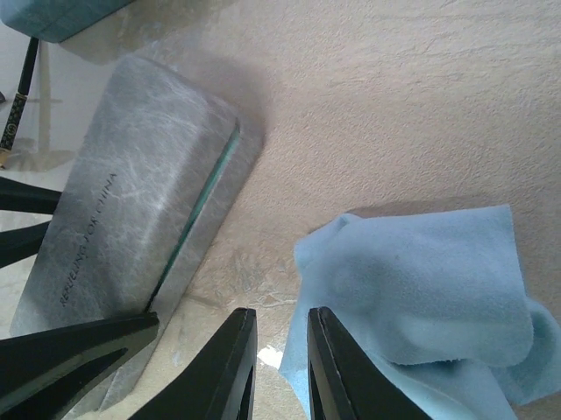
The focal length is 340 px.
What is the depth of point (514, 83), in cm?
9.9
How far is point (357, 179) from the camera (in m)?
0.12
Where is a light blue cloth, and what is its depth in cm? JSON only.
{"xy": [420, 297], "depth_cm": 9.1}
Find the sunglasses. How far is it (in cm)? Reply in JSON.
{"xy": [131, 175], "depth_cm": 13.2}
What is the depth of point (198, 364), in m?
0.06
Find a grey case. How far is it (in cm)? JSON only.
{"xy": [131, 219], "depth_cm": 13.1}
